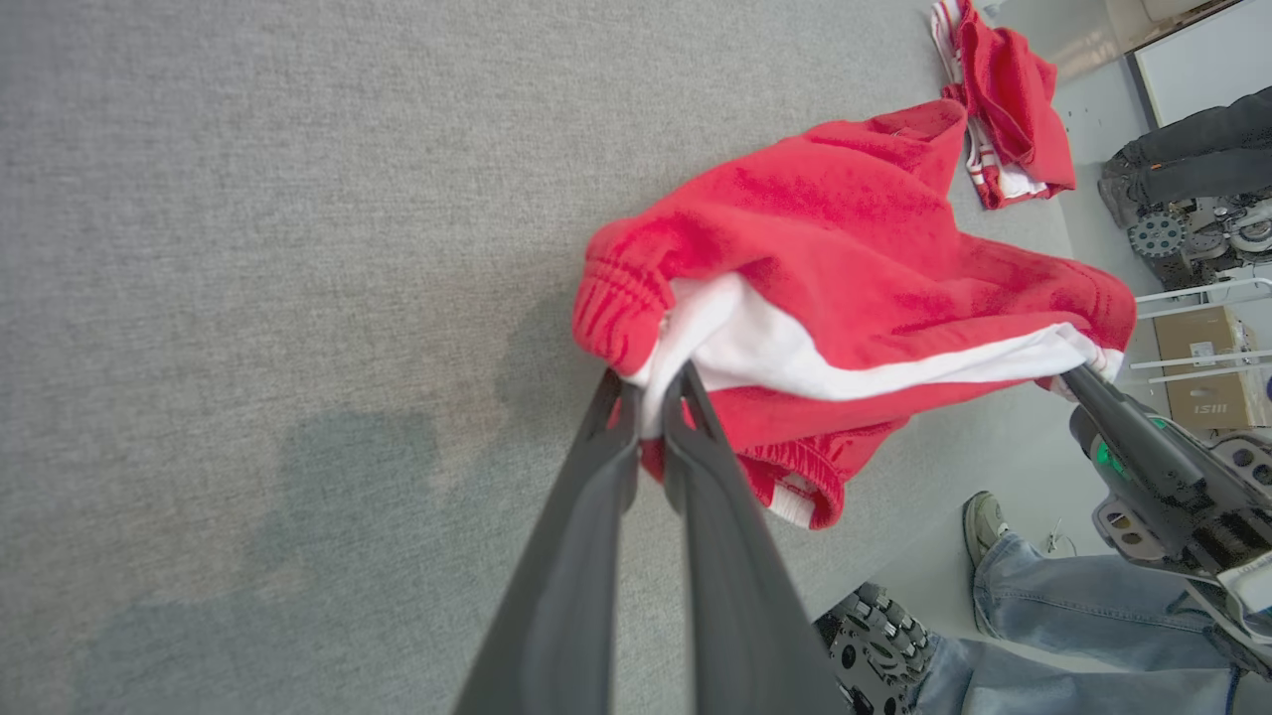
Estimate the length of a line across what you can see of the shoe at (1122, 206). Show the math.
Real span ≈ 21.6 cm
Opposite edges: (1113, 177), (1129, 227)
Apparent span = √((1129 - 1113)² + (227 - 177)²) = 52 px
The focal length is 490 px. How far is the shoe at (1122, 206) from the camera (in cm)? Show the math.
Distance from the camera = focal length × real span / apparent span = 490 × 21.6 / 52 = 203.5 cm
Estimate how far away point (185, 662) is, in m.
0.12
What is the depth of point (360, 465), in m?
0.15
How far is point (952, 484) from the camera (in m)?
0.34
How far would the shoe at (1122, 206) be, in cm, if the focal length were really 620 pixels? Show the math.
Distance from the camera = focal length × real span / apparent span = 620 × 21.6 / 52 = 257.5 cm
